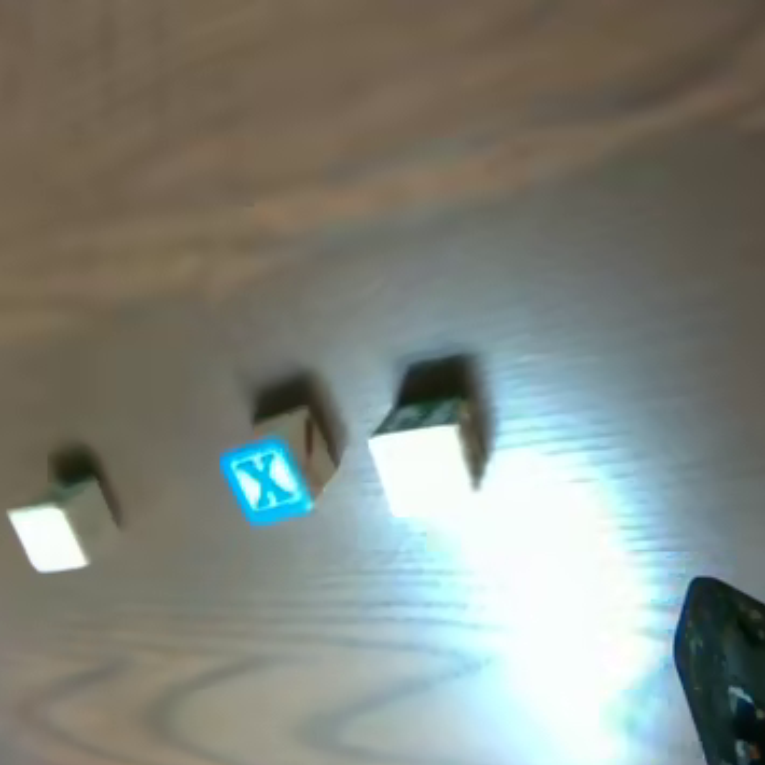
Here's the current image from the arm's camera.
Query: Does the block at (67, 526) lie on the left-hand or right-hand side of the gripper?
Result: Left for the block at (67, 526).
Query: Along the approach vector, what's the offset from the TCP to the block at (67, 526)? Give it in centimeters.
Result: The block at (67, 526) is 18.8 cm ahead.
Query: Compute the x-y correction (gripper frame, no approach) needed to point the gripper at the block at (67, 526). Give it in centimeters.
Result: Go 11.4 cm left and 11.8 cm down.
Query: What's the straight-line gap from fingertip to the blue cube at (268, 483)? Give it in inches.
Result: 6.6 in in a straight line.
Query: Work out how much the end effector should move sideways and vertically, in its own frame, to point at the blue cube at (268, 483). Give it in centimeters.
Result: Move 1.9 cm left and 7.1 cm down.
